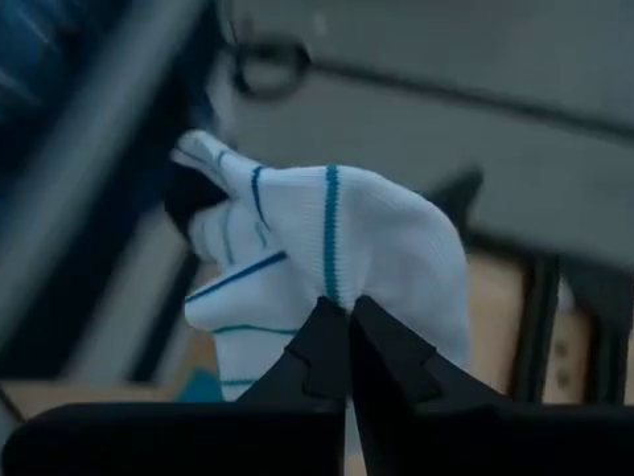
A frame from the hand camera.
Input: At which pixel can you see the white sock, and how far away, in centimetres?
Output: 333,286, 10.4cm
